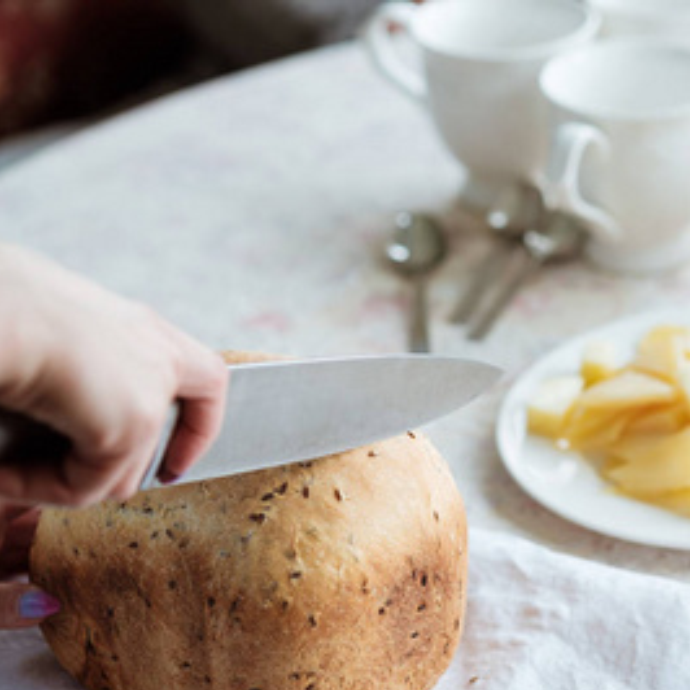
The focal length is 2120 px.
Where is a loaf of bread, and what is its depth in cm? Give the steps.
Pixel: (265, 600)
Opposite edges: (42, 631), (463, 569)
Size in pixels = √((463 − 42)² + (631 − 569)²) = 426 px
Actual size ≈ 15.0 cm
Depth = focal length × actual size ÷ size in pixels = 2120 × 15.0 ÷ 426 = 74.6 cm
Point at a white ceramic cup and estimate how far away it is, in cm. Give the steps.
Pixel: (636, 146)
Opposite edges: (636, 271), (639, 40)
Size in pixels = √((639 − 636)² + (271 − 40)²) = 231 px
Actual size ≈ 11.2 cm
Depth = focal length × actual size ÷ size in pixels = 2120 × 11.2 ÷ 231 = 102.8 cm
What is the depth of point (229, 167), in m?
1.187
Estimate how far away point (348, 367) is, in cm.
75.1
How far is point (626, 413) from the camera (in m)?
0.906
